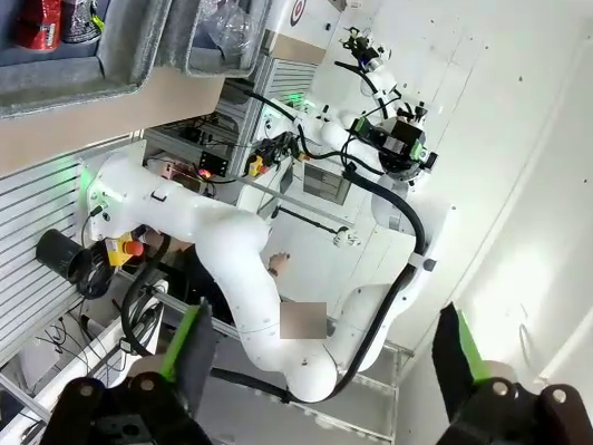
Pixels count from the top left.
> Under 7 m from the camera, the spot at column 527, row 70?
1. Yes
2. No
1
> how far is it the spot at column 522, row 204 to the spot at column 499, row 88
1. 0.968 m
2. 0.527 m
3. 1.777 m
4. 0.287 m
1
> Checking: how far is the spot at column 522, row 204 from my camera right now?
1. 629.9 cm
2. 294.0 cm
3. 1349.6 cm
2
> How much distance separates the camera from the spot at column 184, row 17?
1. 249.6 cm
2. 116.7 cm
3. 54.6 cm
3
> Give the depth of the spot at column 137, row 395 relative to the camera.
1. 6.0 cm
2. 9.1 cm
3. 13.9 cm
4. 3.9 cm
2
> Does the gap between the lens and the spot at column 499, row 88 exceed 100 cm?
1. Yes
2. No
1
